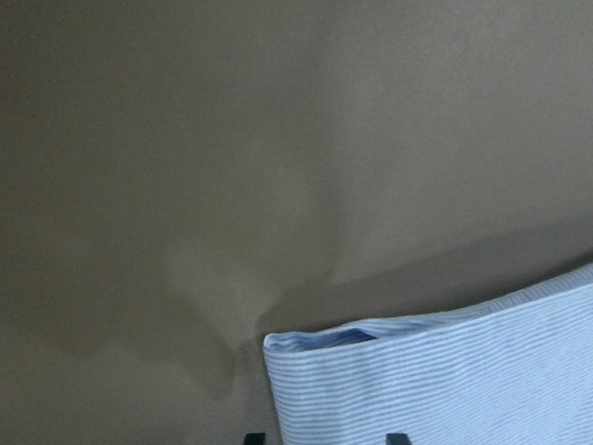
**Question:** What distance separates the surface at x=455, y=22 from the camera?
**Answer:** 16.2 cm.

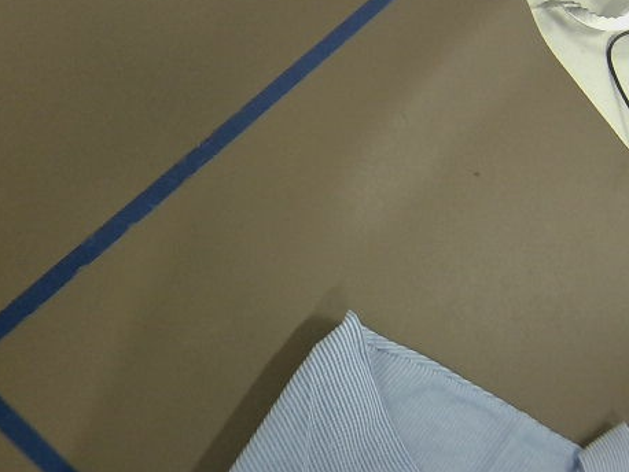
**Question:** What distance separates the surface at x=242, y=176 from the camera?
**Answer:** 34.6 cm.

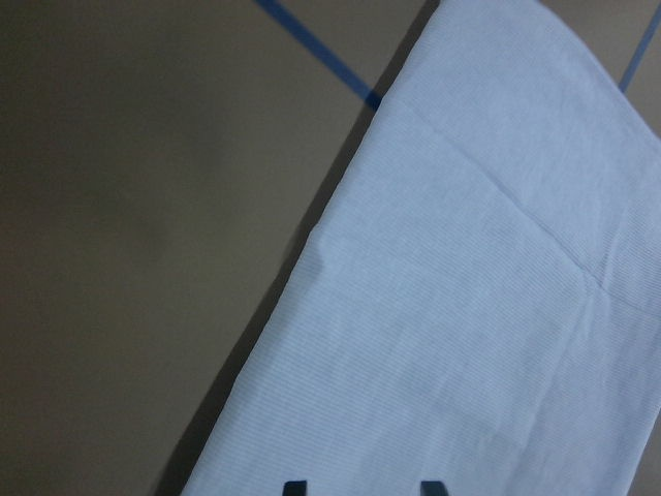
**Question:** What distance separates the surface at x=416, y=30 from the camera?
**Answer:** 31.1 cm.

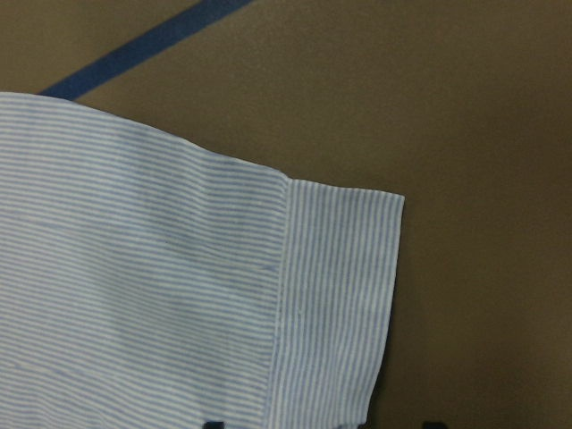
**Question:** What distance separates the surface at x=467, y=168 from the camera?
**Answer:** 15.6 cm.

